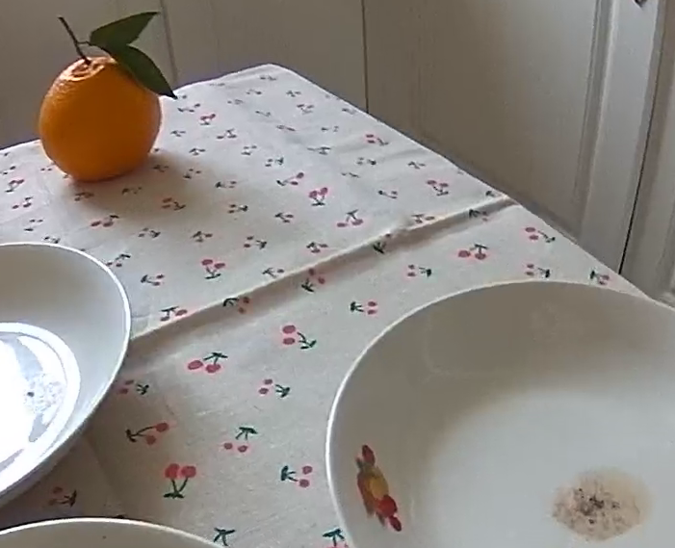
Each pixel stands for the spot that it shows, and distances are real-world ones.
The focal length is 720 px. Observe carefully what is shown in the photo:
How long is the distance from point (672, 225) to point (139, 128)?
28.03 inches

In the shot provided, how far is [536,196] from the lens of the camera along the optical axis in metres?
1.094

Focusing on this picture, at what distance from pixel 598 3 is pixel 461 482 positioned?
781 millimetres

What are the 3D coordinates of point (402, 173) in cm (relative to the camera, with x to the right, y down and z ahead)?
(4.1, -6.4, 45.2)

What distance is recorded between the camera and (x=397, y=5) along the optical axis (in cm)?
121.9

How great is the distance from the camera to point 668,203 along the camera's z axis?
2.859 ft

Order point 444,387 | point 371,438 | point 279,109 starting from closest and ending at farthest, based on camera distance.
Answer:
point 371,438 < point 444,387 < point 279,109

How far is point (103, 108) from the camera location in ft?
1.405

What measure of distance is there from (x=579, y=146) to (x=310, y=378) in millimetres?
788

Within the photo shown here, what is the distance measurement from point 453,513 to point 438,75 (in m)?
1.058

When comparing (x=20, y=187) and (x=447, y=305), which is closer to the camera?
(x=447, y=305)

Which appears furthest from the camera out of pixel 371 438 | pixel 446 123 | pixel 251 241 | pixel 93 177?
pixel 446 123

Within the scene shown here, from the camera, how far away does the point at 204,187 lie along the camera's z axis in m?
0.446

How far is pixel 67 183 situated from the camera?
465mm

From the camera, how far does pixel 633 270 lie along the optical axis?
0.968 metres

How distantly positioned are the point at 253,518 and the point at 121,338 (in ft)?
0.297

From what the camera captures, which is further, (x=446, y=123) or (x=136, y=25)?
(x=446, y=123)

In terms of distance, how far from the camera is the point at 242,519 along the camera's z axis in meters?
0.243

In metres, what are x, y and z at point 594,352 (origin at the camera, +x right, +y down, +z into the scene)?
(0.108, 0.030, 0.287)

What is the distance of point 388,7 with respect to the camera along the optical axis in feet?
4.070

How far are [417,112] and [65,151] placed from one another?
3.076ft

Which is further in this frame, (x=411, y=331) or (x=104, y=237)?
(x=104, y=237)

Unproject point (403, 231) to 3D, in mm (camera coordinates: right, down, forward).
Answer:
(36, -23, 386)
